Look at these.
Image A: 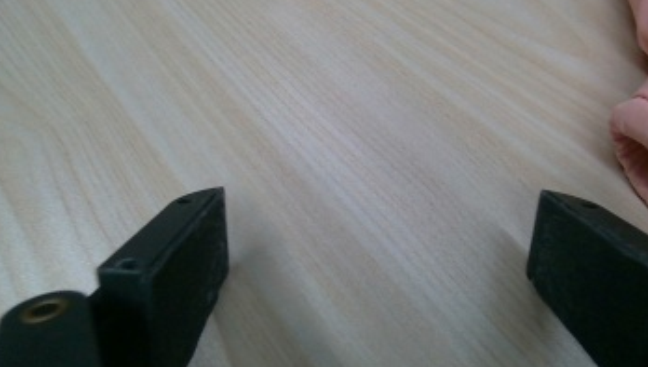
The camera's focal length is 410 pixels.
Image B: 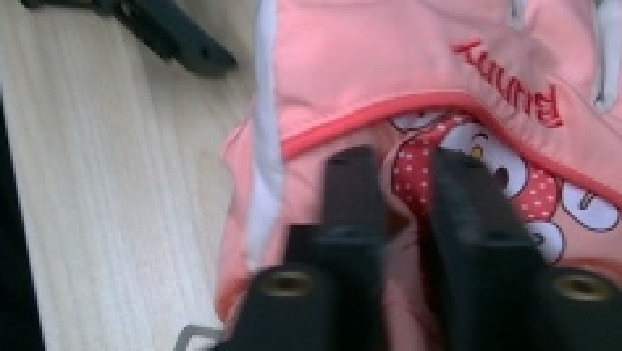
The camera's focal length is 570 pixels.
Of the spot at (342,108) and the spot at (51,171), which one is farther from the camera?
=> the spot at (51,171)
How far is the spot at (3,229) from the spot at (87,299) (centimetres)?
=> 11.9 centimetres
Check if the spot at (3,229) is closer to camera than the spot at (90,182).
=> no
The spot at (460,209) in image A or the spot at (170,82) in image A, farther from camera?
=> the spot at (170,82) in image A
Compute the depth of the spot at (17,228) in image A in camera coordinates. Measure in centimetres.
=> 11.3 centimetres
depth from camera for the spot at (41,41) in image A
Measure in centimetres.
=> 14.6 centimetres
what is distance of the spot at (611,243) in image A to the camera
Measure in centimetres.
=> 6.7 centimetres
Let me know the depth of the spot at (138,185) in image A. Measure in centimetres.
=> 11.8 centimetres
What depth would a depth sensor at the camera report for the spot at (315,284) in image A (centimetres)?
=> 10.3 centimetres
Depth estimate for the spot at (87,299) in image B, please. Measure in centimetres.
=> 19.1 centimetres
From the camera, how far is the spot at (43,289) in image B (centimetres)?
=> 19.5 centimetres
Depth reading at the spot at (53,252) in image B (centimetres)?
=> 20.1 centimetres
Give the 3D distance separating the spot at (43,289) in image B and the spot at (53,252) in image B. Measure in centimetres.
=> 1.3 centimetres
